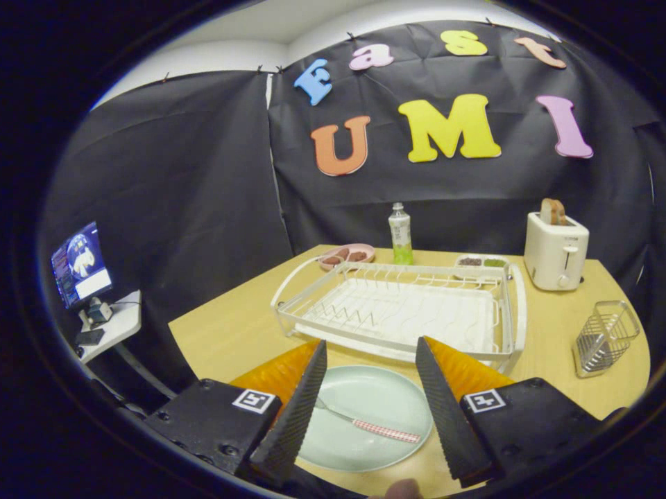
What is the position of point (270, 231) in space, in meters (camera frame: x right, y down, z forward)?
(-0.327, -0.104, 1.121)

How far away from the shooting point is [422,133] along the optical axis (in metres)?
0.684

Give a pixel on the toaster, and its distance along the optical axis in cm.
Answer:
(556,251), 28.8 cm

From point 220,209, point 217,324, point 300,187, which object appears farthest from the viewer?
point 300,187

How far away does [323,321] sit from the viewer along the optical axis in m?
0.425

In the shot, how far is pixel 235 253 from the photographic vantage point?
976 millimetres

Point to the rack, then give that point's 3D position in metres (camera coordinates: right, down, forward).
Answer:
[403,312], at (0.136, 0.145, 0.410)

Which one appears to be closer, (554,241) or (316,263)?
(554,241)

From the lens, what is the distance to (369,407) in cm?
20.9

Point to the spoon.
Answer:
(395,434)

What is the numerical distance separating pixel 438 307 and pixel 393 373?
21.2cm

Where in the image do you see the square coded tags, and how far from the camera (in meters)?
(254, 400), 0.064 meters

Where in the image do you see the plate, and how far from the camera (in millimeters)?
(375, 395), 227 millimeters

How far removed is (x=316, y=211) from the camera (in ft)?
3.519

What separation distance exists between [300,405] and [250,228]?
3.438 ft

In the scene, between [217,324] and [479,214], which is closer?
[217,324]

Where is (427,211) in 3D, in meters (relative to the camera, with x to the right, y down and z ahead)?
(0.346, -0.169, 0.774)

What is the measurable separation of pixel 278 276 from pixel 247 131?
0.849 meters

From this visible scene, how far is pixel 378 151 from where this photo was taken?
2.659 feet

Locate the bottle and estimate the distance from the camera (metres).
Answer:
[400, 234], 0.606 metres

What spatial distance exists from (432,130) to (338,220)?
0.603m

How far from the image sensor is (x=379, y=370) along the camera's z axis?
257mm

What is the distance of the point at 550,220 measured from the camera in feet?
1.120
